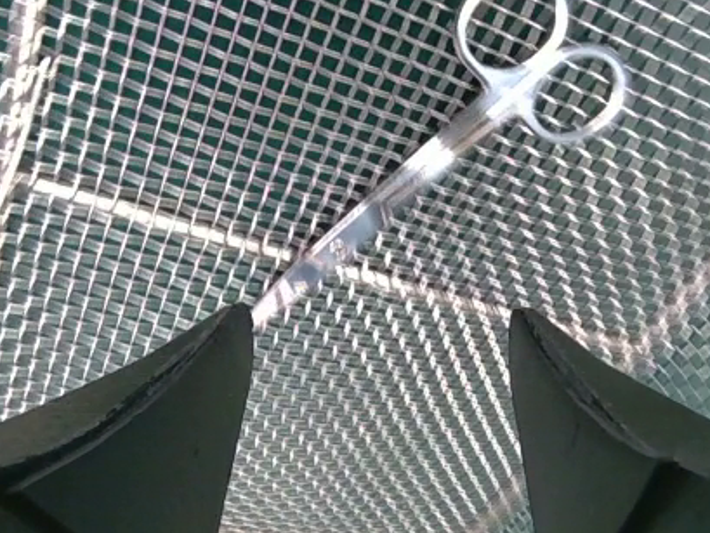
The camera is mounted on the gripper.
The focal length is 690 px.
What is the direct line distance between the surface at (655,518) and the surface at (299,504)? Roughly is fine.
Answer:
241 millimetres or so.
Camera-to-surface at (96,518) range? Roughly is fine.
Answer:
About 78 millimetres from the camera.
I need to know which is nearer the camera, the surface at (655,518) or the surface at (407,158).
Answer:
The surface at (655,518) is closer to the camera.
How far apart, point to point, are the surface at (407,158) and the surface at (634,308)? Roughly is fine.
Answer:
Best guess: 104 millimetres.
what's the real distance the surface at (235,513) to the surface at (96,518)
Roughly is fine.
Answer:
220 millimetres or so.
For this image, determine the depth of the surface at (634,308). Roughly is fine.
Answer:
The camera is 230 millimetres from the surface at (634,308).
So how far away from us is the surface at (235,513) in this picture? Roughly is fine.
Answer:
285 millimetres or so.
